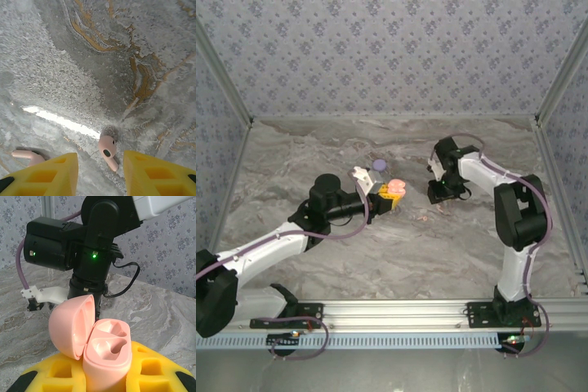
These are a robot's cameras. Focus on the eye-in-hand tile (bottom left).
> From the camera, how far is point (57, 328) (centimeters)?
Roughly 6.4 centimeters.
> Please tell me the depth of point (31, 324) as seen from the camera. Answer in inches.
Roughly 15.7 inches.
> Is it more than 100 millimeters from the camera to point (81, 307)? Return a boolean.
False
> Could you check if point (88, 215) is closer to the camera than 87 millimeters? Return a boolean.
False
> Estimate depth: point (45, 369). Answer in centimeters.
Roughly 6.4 centimeters.
